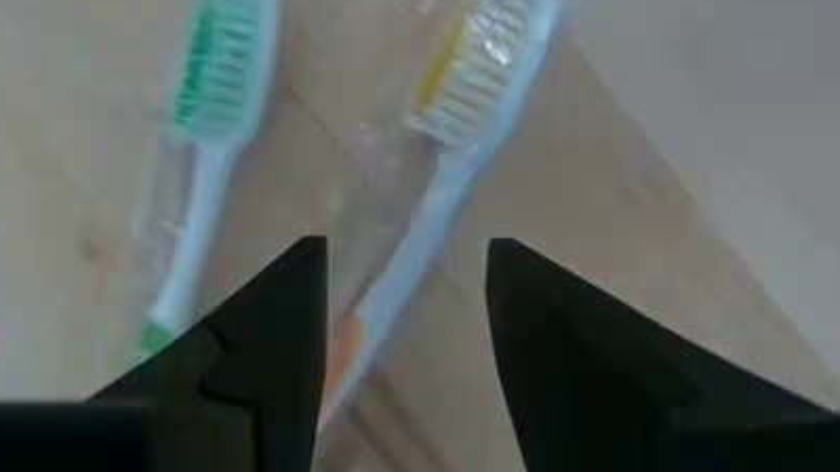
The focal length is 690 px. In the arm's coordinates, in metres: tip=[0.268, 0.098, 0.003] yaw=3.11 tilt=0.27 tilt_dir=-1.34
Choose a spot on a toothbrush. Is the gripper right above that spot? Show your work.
Toothbrush: pixel (491, 60)
Going straight down, the gripper lands at: (407, 245)
Gap right in the image ≈ 0.014 m
Gap up in the image ≈ 0.033 m
Image right, in the arm's axes = (cos(yaw), sin(yaw)) = (cos(3.11), sin(3.11)) = (-1.000, 0.032)
Image up, in the arm's axes = (-sin(yaw), cos(yaw)) = (-0.032, -1.000)
Move = gap right · image right + gap up · image up = 0.014 · (-1.000, 0.032) + 0.033 · (-0.032, -1.000) = (-0.015, -0.033) m
New position = tip + move = (0.268, 0.098) + (-0.015, -0.033) = (0.253, 0.065) m
Length of the move = √((-0.015)² + (-0.033)²) = 0.036 m
Lined up (within 0.02 m)? 0.036 ≥ 0.02, so no
